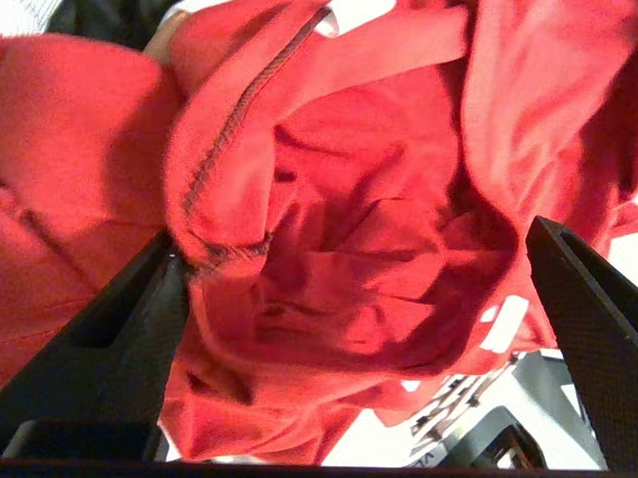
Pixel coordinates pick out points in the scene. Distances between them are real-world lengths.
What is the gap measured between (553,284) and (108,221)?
0.129 metres

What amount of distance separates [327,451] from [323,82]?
0.169 meters

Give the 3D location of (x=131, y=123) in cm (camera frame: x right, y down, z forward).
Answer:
(-5.8, -3.6, 13.9)

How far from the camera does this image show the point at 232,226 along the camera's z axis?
0.146 m

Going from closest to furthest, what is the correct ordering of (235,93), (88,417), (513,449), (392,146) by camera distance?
(88,417) → (235,93) → (392,146) → (513,449)

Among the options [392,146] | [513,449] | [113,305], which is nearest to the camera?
[113,305]

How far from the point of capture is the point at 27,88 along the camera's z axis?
0.447 feet

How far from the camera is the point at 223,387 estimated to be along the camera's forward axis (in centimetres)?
15.5

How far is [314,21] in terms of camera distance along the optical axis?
14.9 cm

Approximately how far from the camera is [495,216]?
0.182 metres

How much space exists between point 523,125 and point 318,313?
140 mm

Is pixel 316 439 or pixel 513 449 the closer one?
pixel 316 439

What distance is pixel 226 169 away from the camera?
139mm

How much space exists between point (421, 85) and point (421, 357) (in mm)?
121

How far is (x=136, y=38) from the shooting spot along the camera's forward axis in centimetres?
20.9

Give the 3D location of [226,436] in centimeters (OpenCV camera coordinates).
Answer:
(-3.6, 7.8, 17.4)

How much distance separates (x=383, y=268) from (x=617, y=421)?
96 mm

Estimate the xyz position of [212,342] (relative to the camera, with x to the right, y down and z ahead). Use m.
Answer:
(-0.035, 0.034, 0.146)

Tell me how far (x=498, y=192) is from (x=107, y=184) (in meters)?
0.163

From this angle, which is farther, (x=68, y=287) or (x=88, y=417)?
(x=68, y=287)

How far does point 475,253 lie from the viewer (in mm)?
169

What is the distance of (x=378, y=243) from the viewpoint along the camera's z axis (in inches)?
6.95

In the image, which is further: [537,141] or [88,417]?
[537,141]
